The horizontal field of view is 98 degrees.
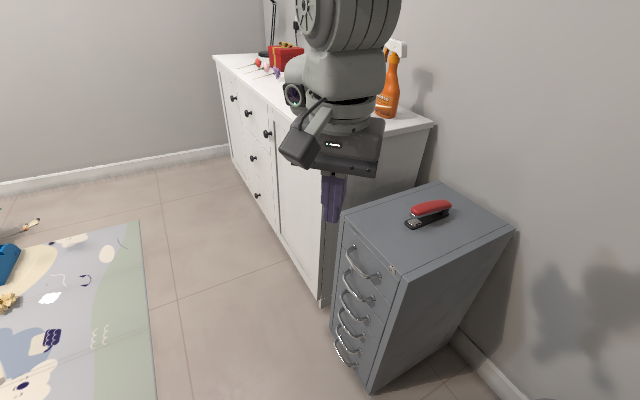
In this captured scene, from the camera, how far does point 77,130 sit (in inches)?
71.17

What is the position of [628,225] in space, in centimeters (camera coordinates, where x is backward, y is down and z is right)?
(-59.0, 5.3, 64.7)

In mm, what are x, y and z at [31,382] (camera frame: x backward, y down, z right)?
(-967, 627, -992)

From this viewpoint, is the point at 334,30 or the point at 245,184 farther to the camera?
the point at 245,184

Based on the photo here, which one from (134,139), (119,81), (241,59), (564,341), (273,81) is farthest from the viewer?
(134,139)

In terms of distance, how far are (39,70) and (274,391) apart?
2079 millimetres

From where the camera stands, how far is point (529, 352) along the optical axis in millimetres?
861

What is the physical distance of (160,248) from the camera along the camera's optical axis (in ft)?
4.91

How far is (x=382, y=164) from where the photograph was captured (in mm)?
926

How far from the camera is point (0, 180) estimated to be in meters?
1.75

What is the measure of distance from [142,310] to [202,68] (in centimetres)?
158.5

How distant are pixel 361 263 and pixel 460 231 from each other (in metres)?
0.28

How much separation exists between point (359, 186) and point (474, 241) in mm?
369

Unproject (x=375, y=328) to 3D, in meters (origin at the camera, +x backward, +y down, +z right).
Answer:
(-0.804, 0.367, 0.159)

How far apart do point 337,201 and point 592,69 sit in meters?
0.65

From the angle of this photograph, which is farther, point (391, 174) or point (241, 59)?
point (241, 59)

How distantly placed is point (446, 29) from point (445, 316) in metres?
0.88

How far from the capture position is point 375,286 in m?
0.75

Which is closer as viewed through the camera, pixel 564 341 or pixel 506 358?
pixel 564 341

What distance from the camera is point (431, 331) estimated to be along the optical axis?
92.1 cm

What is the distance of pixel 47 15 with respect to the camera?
1.49 metres

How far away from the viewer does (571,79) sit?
610mm

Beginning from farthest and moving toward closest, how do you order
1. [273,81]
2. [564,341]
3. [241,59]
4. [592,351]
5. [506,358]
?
1. [241,59]
2. [273,81]
3. [506,358]
4. [564,341]
5. [592,351]
